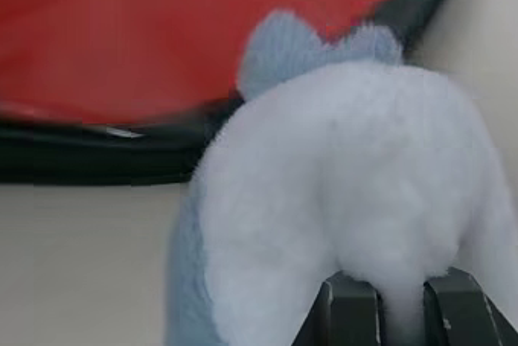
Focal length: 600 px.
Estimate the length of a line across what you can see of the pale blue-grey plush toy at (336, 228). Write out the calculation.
Physical size ≈ 6.0 cm
Edge pixels: (168, 281), (504, 177)
Size in the image = √((504 − 168)² + (281 − 177)²) = 352 px
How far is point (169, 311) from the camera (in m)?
0.10
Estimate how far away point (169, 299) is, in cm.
10.2
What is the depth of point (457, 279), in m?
0.09
